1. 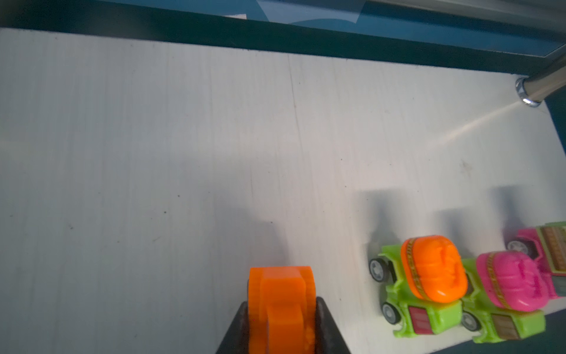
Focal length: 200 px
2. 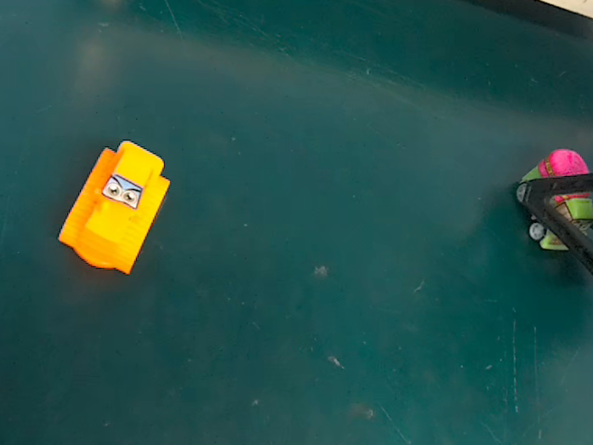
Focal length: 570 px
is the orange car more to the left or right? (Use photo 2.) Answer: Left
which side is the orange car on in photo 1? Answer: Right
